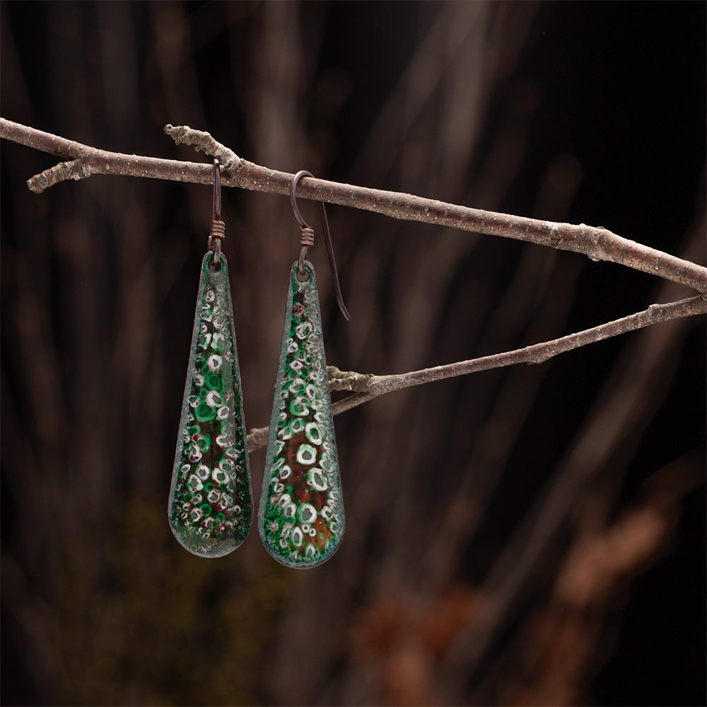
Q1. i need the depth for the green teardrop earring at (303, 425)
(a) 3.7 inches
(b) 7.1 inches
(c) 26.4 inches
(d) 13.7 inches
A1. b

Q2. How far does the copper ear wire at (310, 242) lie from the point of view of this shot?
(a) 15.5 inches
(b) 7.2 inches
A2. b

Q3. What is the depth value of the small branch stub at (205, 145)?
(a) 25.8 inches
(b) 13.5 inches
(c) 7.0 inches
(d) 49.5 inches
A3. c

Q4. Can you tell how far the spot at pixel (283, 493) is from the camera?
(a) 11.7 inches
(b) 7.1 inches
(c) 2.6 inches
(d) 4.3 inches
A4. b

